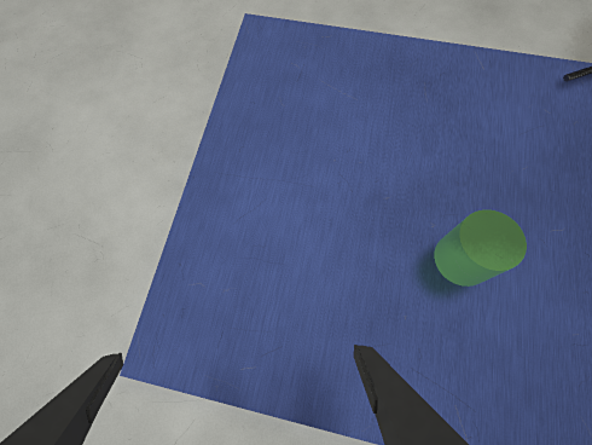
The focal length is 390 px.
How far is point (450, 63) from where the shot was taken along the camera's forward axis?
295mm

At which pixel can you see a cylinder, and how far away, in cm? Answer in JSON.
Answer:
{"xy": [480, 248], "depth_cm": 20.5}

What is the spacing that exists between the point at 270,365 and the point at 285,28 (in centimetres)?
24.7

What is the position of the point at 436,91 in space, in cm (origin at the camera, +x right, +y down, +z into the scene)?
(9.9, -9.4, 28.6)

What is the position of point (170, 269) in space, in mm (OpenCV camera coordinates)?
(-76, 28, 232)

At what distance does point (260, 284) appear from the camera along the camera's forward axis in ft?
0.755

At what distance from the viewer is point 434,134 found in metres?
0.272

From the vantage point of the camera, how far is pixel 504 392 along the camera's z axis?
0.705 feet

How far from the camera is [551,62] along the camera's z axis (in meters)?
0.298

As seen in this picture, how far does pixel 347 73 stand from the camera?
290 millimetres

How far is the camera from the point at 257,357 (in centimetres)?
21.6

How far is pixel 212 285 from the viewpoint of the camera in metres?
0.229
